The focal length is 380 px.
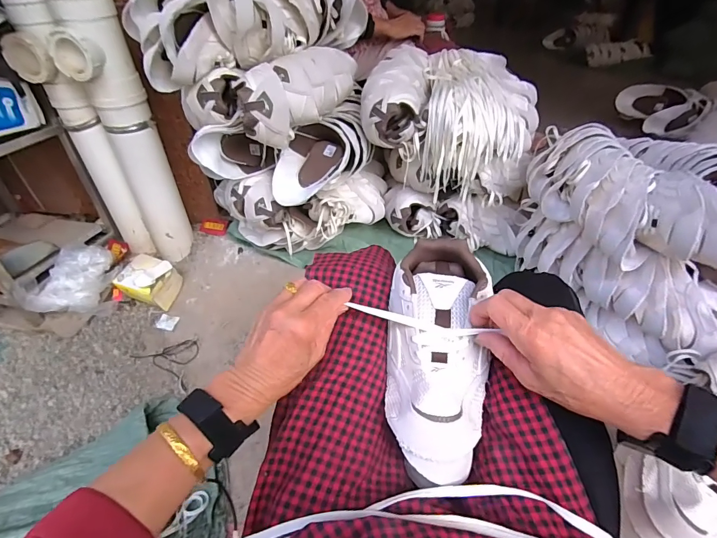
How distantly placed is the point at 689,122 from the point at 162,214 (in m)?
1.719

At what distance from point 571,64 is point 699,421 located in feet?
7.882

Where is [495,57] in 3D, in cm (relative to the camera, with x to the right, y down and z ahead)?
(35.7, -55.4, 99.6)

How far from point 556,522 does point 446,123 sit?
718 millimetres

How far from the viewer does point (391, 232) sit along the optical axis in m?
1.062

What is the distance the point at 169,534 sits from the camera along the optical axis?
0.652 meters

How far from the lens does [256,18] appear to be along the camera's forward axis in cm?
71.8

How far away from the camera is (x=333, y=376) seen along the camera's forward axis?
381 mm

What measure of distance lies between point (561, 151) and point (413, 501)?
75.2 centimetres

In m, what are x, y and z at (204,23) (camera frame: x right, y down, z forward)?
(-0.284, -0.453, 0.701)

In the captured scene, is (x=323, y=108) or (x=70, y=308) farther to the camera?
(x=70, y=308)

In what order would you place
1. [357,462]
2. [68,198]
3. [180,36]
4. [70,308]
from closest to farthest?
[357,462] < [180,36] < [70,308] < [68,198]

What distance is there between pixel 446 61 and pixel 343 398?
35.02 inches

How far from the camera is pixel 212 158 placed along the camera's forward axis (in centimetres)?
81.6

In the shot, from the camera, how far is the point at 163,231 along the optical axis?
1.082 m

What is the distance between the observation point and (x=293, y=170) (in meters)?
0.889

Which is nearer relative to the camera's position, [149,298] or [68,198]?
[149,298]

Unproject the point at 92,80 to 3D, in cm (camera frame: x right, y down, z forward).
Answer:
(-56.5, -40.0, 80.8)

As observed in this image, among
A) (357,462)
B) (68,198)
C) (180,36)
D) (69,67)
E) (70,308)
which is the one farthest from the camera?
(68,198)

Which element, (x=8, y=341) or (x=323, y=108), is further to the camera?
(x=8, y=341)

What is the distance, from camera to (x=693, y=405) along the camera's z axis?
269mm

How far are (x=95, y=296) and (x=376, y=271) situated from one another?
92.0cm

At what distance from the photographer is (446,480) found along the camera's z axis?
0.353 meters
